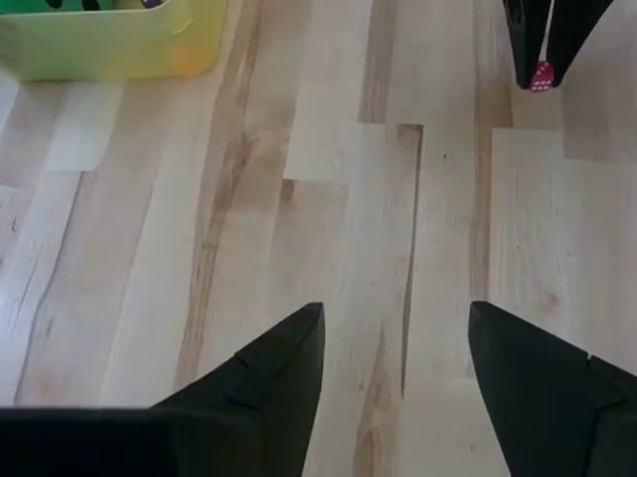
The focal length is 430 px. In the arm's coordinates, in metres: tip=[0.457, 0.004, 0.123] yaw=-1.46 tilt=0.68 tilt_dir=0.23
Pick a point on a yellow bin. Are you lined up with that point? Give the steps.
Yellow bin: at (158, 41)
Going straight down, the gripper lands at: (405, 355)
Offset right in the picture ~ -0.149 m
Offset up in the picture ~ 0.193 m
Picture right, in the arm's axes = (cos(yaw), sin(yaw)) = (cos(-1.46), sin(-1.46)) = (0.111, -0.994)
Picture up, in the arm's axes = (-sin(yaw), cos(yaw)) = (0.994, 0.111)
Move = offset right * picture right + offset up * picture up = -0.149 * (0.111, -0.994) + 0.193 * (0.994, 0.111) = (0.175, 0.170) m
Target = tip + move = (0.457, 0.004) + (0.175, 0.170) = (0.632, 0.174) m
Length of the move = sqrt(0.175**2 + 0.170**2) = 0.244 m
Lined up (within 0.02 m)? 0.244 >= 0.02, so no
